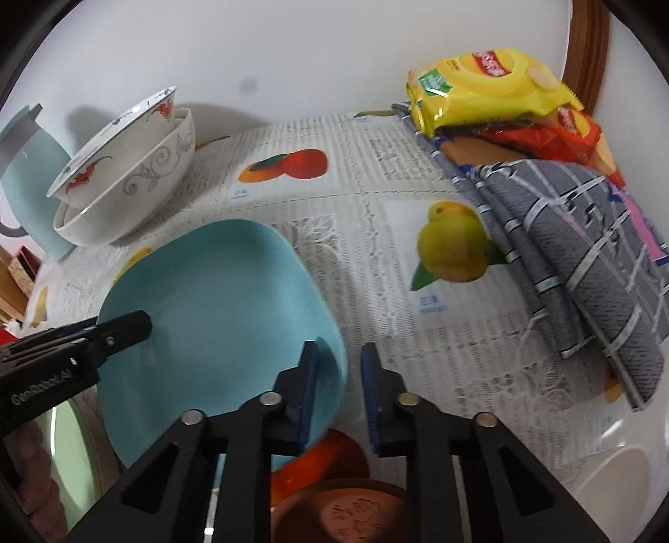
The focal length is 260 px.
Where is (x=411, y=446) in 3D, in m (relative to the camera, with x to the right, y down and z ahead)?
(0.021, 0.047, 0.062)

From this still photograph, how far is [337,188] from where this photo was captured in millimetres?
193

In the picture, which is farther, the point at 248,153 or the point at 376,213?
the point at 248,153

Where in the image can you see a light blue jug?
(29, 175)

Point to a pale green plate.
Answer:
[67, 451]

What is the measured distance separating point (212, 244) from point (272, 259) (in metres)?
0.044

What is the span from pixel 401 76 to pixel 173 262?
336mm

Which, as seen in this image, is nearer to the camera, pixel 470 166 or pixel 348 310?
pixel 348 310

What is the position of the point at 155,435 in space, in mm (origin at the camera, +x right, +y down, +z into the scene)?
(-103, 84, 98)

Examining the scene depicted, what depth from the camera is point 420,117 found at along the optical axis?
0.634 ft

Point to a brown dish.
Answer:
(351, 509)

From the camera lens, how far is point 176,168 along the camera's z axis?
18.1 cm

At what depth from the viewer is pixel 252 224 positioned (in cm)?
13.7

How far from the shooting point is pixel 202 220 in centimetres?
18.6

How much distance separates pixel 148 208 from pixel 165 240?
0.039 metres

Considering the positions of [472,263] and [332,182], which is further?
[332,182]

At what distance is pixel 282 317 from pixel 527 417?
0.480 feet

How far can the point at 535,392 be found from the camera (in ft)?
0.340

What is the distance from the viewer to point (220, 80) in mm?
218

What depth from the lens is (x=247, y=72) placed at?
21.8cm

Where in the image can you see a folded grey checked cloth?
(577, 234)
